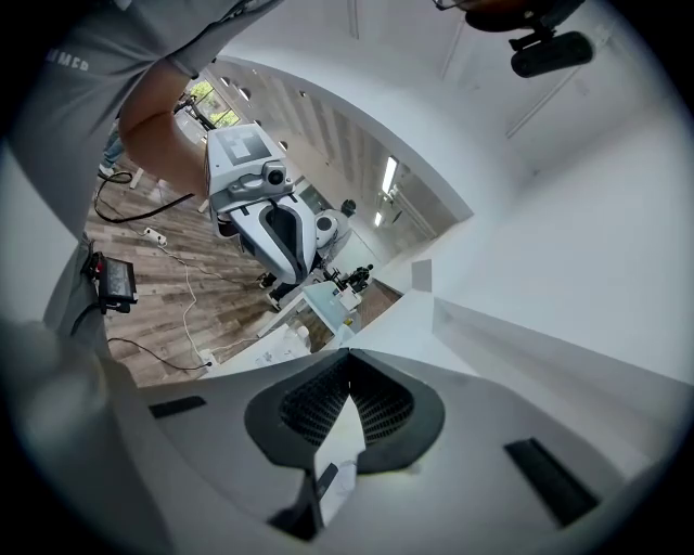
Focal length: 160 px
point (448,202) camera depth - 1088 mm
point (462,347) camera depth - 605 mm
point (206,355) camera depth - 887 mm
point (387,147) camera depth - 1171 mm
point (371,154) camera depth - 3397 mm
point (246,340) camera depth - 1332 mm
